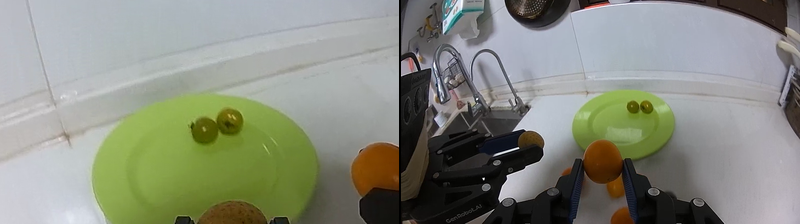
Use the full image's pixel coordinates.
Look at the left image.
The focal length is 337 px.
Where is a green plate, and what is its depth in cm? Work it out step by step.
Pixel: (125, 175)
Endpoints: (91, 186), (314, 148)
Span in pixels = √((314 − 91)² + (186 − 148)²) = 226 px
Actual span ≈ 21.9 cm
Distance from the camera = focal length × actual span / span in pixels = 337 × 21.9 / 226 = 32.7 cm
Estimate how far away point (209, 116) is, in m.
0.385
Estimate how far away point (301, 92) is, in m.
0.450
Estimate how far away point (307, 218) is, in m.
0.289
